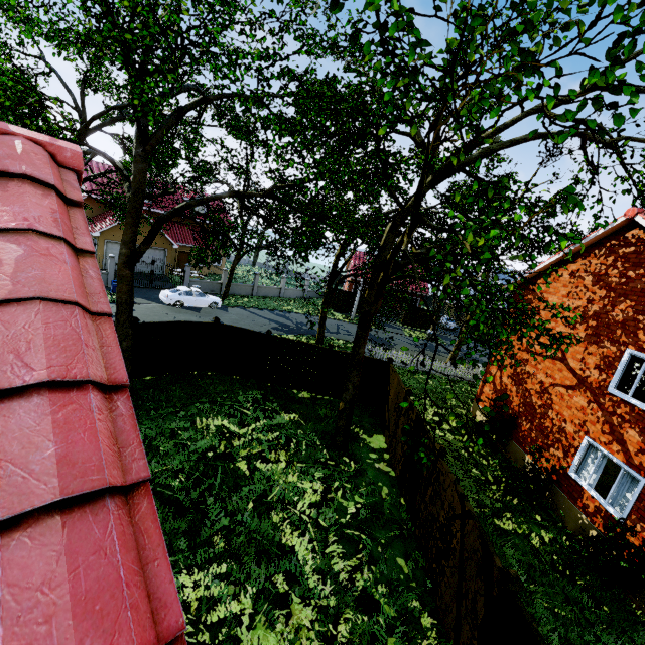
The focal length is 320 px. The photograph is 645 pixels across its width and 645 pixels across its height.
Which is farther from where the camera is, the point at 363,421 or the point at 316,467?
the point at 363,421

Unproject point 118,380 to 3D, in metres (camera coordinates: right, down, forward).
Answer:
(-0.89, 0.25, 1.41)

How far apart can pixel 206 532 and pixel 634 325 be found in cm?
1305

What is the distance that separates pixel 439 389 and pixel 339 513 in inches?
496

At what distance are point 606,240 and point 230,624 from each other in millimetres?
15169

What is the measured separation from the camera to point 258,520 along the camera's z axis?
7.69 metres

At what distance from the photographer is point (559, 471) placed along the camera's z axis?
35.9 feet

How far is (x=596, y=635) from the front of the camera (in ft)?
22.5

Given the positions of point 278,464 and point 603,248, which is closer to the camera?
point 278,464

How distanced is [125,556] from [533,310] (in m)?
8.67

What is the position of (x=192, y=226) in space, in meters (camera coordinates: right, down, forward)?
(-15.25, -11.33, 37.97)

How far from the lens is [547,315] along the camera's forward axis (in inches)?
517

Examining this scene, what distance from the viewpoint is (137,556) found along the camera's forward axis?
1065mm

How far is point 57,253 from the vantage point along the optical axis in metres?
1.63

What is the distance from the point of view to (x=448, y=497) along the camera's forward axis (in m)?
7.33

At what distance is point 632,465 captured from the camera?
8742 mm

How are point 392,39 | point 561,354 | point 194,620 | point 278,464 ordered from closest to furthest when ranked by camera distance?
point 392,39 < point 194,620 < point 278,464 < point 561,354

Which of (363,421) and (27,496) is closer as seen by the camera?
(27,496)

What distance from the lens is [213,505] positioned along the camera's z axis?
7863 millimetres

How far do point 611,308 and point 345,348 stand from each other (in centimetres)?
1586

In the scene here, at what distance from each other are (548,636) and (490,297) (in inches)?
297

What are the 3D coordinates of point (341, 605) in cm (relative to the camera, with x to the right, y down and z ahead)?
(37, 561, 639)

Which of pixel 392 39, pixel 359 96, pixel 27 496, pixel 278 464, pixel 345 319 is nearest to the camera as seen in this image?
pixel 27 496
